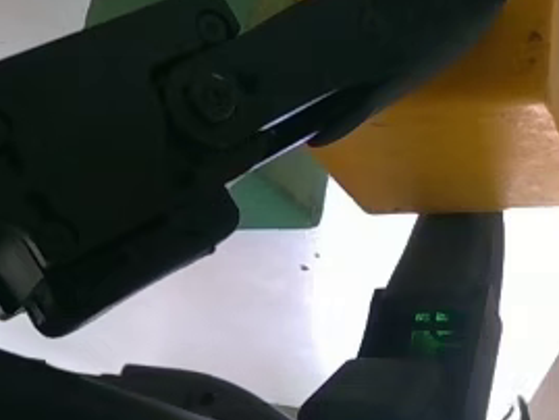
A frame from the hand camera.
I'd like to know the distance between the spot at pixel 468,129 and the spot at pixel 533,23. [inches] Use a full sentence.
A straight line from the spot at pixel 468,129 to the spot at pixel 533,23 would be 0.8 inches long.
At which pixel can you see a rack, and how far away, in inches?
I can't spot any rack.
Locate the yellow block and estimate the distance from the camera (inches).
495,86, 5.0 inches
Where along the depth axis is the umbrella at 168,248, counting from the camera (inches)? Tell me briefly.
I can't tell, because I don't see any umbrella.
